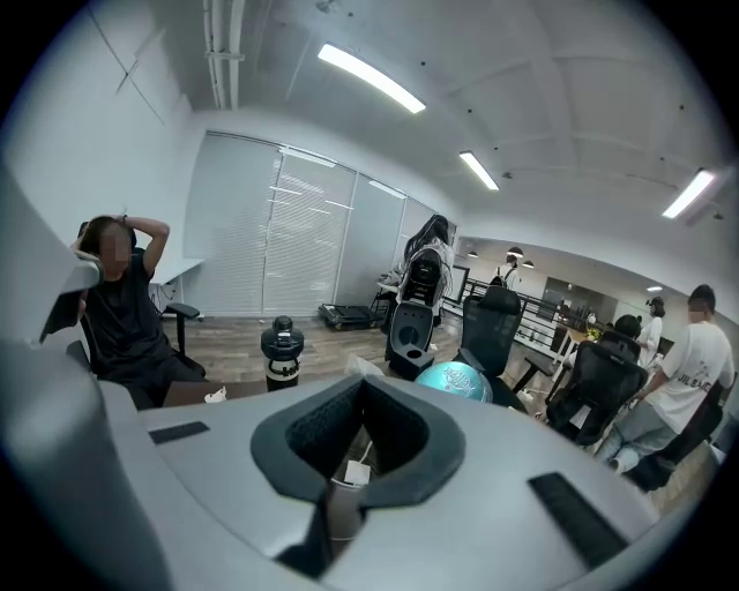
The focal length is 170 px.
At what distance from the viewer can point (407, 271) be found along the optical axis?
1336 millimetres

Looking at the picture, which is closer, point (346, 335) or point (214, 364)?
point (214, 364)

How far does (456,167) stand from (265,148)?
3.631 metres

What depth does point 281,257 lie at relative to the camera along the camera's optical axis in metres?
2.243

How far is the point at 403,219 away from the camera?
10.223 feet

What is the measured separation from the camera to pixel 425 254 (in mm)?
1266

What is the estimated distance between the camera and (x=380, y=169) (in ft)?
8.410

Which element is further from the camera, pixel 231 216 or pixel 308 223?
pixel 308 223

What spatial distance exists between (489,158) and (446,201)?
1315mm

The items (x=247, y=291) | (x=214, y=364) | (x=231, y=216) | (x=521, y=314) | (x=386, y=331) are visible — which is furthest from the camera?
(x=386, y=331)

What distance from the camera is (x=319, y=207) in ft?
7.536

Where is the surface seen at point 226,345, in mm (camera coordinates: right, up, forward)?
(-1513, -564, 1531)

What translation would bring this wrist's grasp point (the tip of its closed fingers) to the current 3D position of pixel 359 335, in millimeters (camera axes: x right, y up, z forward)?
(-110, -558, 2379)

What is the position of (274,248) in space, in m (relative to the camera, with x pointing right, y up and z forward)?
(-1.267, 0.606, 2.158)

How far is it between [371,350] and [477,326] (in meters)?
1.350

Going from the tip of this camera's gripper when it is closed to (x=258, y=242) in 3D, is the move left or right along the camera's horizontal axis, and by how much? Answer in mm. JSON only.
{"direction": "left", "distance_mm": 1431}

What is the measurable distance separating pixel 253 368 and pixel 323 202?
225.7 centimetres

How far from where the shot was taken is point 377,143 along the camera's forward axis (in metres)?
2.363

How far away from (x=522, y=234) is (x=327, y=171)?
3917mm

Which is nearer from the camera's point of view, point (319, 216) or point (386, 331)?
point (319, 216)

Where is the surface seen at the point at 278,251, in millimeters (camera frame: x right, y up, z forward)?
(-1217, 580, 2201)

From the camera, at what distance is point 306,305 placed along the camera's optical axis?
8.721 ft

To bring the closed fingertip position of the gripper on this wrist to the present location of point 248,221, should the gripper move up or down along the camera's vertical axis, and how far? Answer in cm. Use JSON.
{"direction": "up", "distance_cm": 97.7}

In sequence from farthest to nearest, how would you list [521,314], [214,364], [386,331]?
[386,331]
[214,364]
[521,314]

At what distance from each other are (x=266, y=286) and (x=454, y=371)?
8.455ft

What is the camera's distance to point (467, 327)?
1.141 meters

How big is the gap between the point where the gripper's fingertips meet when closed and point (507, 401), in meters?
1.338
